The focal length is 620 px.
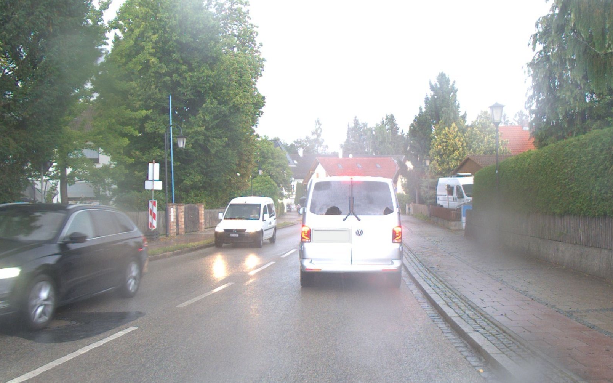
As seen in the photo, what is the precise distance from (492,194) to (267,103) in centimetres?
2625

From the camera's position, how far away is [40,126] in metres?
15.4

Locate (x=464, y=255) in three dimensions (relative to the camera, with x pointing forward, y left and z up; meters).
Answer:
(16.27, -4.21, -1.63)

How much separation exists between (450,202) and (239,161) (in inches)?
543

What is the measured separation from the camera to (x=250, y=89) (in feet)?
131

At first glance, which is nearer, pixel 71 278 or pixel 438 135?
pixel 71 278

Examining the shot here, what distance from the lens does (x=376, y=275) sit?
1036 cm

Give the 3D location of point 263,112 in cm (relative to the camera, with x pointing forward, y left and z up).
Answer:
(4691, 325, 572)

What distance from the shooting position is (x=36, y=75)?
14232 mm

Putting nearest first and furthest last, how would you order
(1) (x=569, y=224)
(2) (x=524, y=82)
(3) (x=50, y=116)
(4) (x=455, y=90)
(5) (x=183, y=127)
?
(1) (x=569, y=224), (3) (x=50, y=116), (2) (x=524, y=82), (5) (x=183, y=127), (4) (x=455, y=90)

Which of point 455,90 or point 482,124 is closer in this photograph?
point 482,124

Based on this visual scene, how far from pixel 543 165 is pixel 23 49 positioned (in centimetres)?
1199

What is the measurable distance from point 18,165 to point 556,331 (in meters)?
13.3

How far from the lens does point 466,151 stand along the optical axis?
4522 cm

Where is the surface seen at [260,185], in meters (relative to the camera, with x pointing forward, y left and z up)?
(64.21, 4.84, 0.56)

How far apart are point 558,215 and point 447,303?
5757 millimetres

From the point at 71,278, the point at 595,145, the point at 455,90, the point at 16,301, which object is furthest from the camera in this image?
the point at 455,90

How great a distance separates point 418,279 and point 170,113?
26.8 metres

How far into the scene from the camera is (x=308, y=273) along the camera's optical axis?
10.4 meters

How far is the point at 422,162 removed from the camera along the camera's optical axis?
48.3 metres

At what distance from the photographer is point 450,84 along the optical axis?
1984 inches

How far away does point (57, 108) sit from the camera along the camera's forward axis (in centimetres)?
1545

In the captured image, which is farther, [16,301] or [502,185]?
[502,185]
